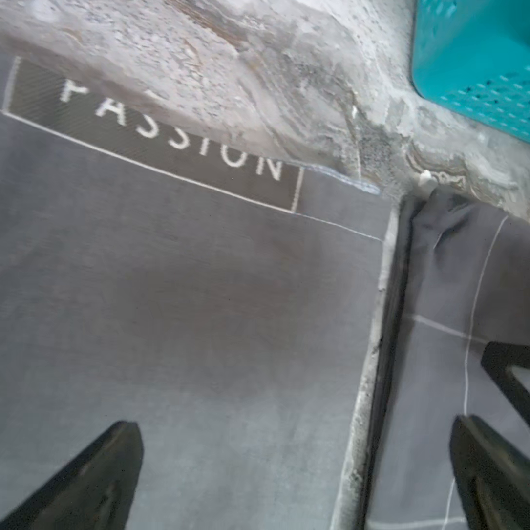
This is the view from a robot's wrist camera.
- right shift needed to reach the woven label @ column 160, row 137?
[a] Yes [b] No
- [b] No
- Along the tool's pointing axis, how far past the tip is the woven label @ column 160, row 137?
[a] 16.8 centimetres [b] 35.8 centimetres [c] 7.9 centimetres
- [c] 7.9 centimetres
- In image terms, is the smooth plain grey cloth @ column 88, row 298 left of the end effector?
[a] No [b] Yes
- [b] Yes
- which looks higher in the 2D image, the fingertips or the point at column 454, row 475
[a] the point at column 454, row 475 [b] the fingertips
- [b] the fingertips
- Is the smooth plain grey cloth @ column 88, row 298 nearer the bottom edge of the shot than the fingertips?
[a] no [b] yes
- [a] no
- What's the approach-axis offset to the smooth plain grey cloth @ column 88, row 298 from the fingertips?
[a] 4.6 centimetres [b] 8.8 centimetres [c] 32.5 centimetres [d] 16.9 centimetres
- [a] 4.6 centimetres
